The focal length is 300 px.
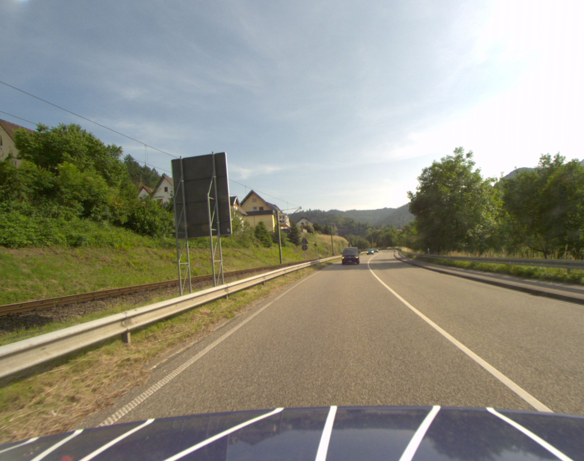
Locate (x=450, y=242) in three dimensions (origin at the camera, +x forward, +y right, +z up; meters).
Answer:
(28.50, 15.95, -1.17)

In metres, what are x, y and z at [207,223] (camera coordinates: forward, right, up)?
(10.26, -2.58, 0.18)

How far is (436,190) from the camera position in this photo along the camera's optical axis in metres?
30.2

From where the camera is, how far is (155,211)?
29.9 metres

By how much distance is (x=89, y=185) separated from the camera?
82.4 ft

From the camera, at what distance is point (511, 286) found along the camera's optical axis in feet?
34.4

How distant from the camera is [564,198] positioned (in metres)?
29.1

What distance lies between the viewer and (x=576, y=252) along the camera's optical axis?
2698cm

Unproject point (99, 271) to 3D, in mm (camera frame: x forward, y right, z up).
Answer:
(20878, -11824, -2672)

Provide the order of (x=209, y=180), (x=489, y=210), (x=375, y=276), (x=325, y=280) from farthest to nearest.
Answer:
1. (x=489, y=210)
2. (x=375, y=276)
3. (x=325, y=280)
4. (x=209, y=180)

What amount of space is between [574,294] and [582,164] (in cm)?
3202

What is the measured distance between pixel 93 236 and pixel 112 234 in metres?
1.86

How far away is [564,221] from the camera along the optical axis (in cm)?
2792

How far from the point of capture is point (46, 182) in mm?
22576

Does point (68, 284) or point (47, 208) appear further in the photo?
point (47, 208)

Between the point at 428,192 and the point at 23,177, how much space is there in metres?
31.7

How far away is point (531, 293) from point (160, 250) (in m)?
27.7

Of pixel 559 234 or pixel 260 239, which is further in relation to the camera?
pixel 260 239

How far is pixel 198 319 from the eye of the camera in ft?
23.2

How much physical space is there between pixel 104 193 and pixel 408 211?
2881 cm

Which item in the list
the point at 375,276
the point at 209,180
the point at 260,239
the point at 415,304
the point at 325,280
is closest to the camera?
the point at 415,304

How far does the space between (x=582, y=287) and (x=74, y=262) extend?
25.5m

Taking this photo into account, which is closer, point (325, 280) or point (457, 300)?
point (457, 300)
